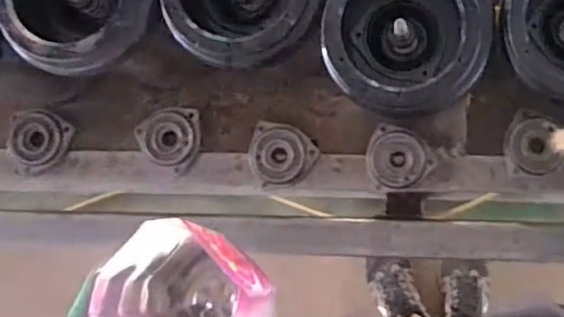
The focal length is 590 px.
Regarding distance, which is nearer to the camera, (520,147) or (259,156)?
(520,147)

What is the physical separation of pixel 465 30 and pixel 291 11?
4.92 inches

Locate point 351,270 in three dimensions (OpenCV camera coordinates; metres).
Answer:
(0.144, 0.222, 1.183)

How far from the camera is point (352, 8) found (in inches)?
16.79

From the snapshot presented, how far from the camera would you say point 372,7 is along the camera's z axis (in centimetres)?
42.4

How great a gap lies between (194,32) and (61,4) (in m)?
0.16

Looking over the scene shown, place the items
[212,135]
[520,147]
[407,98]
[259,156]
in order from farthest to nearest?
1. [212,135]
2. [259,156]
3. [520,147]
4. [407,98]

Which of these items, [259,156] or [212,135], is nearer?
[259,156]

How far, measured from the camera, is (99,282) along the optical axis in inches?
14.95

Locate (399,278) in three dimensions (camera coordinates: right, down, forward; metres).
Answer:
(0.260, 0.262, 1.281)

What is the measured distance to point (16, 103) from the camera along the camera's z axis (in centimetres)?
69.8

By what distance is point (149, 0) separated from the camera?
44.7 centimetres

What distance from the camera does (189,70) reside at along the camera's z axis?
2.049 feet

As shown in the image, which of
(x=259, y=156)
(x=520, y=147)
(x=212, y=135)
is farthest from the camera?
(x=212, y=135)

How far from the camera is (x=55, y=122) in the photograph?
64.4 centimetres

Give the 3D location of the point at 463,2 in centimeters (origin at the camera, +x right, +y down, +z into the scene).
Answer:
(12.4, -10.7, 38.0)

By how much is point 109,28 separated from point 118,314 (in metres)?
0.20

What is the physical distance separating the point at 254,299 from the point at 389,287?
3.028ft

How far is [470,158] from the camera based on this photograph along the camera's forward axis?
0.58 m

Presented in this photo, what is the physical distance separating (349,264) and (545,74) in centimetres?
83.8

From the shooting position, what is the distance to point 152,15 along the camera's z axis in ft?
1.49

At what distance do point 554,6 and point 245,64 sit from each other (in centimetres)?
23.5
